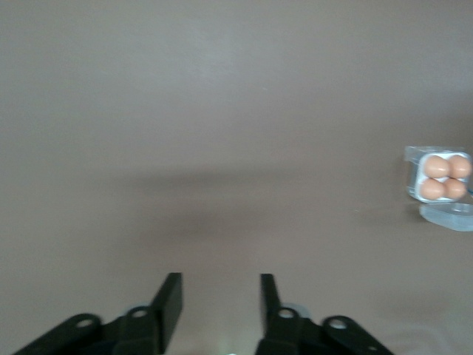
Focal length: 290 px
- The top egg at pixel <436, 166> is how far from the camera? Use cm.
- 53.5 cm.
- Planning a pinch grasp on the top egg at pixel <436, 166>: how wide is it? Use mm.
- 49 mm.
